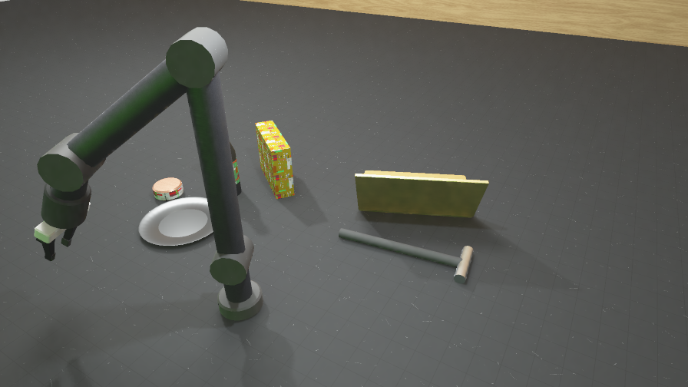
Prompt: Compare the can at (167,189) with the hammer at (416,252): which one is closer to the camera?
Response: the hammer

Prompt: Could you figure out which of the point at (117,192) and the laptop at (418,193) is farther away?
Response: the point at (117,192)

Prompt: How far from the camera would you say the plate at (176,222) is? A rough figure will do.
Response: roughly 4 ft

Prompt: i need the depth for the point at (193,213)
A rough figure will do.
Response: roughly 4 ft

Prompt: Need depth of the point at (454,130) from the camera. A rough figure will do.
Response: roughly 6 ft

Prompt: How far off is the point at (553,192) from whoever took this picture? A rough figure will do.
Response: roughly 4 ft

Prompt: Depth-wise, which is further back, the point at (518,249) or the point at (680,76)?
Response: the point at (680,76)

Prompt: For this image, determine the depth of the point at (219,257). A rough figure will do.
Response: roughly 3 ft

